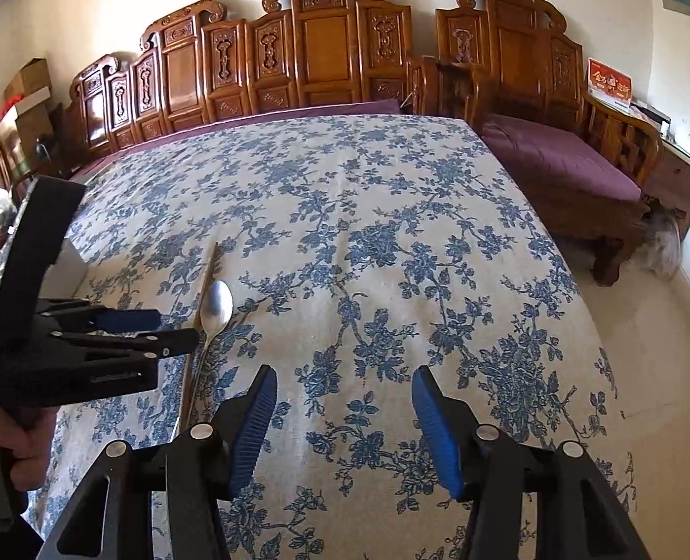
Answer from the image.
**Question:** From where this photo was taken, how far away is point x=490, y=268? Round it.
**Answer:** Looks like 25 cm.

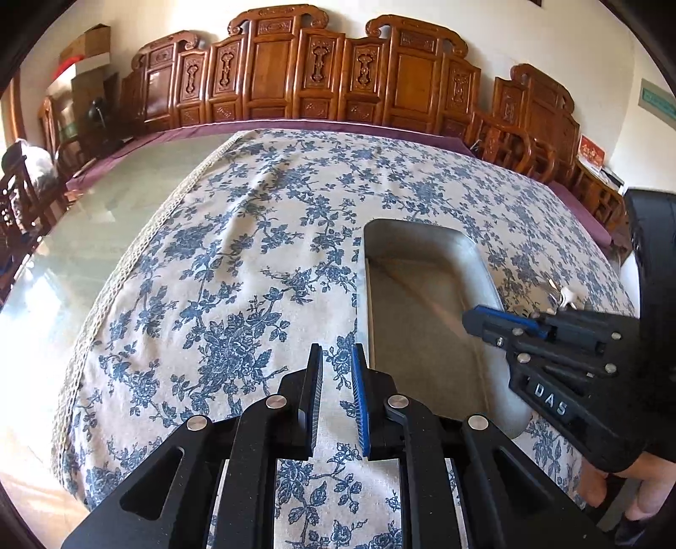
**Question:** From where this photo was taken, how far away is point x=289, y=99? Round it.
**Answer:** Looks like 102 cm.

